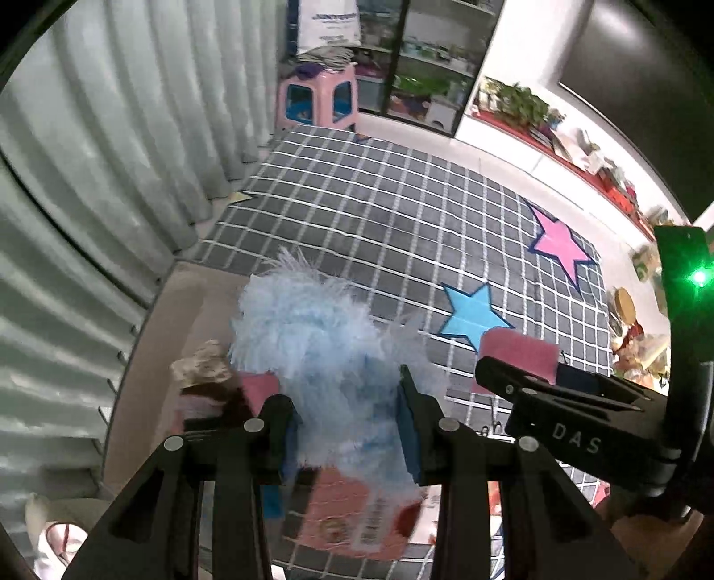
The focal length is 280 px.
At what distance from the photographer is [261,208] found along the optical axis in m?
0.413

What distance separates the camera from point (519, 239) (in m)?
0.445

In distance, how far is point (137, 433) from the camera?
0.225m

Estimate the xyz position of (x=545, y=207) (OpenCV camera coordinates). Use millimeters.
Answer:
(1219, -608, 1312)

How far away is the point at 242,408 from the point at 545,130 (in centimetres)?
199.0

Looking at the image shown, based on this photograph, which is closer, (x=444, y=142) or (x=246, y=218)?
(x=246, y=218)

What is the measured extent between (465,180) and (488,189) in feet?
0.173

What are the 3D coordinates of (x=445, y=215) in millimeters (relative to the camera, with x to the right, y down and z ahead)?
(168, -156, 444)

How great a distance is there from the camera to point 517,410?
9.2cm

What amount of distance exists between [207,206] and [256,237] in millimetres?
829

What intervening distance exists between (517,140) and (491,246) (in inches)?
53.61

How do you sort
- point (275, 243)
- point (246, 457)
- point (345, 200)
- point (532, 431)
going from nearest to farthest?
point (246, 457)
point (532, 431)
point (275, 243)
point (345, 200)

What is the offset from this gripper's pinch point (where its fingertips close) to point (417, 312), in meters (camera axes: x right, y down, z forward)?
(0.092, -0.025, 0.239)

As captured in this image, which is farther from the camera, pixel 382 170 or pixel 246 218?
pixel 382 170

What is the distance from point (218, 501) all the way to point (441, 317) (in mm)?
362

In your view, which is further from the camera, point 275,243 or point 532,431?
point 275,243

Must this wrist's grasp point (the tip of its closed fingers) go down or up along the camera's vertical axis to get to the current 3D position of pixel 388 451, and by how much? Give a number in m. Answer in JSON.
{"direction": "down", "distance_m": 0.024}

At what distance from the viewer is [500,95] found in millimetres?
1087

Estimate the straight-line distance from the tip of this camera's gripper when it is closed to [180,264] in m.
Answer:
0.250

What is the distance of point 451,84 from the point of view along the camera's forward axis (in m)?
1.093

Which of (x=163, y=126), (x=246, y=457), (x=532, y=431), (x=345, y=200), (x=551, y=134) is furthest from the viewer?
(x=551, y=134)

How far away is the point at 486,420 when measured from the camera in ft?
1.035

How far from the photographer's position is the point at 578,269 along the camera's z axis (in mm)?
442

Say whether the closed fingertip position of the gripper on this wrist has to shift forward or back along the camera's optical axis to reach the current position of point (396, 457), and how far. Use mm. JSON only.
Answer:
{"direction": "back", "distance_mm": 31}

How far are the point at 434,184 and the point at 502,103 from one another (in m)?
1.411

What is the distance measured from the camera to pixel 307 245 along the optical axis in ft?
1.291

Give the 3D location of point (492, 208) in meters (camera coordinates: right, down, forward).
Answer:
(0.281, -0.189, 0.464)
